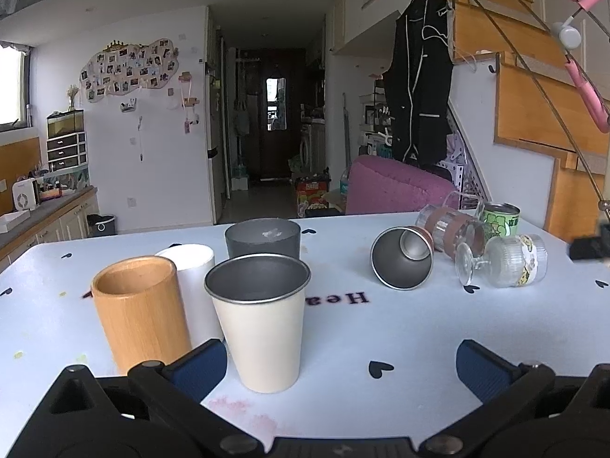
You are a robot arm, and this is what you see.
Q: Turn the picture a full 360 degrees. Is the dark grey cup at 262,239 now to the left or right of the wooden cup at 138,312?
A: right
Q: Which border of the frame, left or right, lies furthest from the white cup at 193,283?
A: right
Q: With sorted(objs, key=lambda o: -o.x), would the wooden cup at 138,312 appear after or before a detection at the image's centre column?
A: after
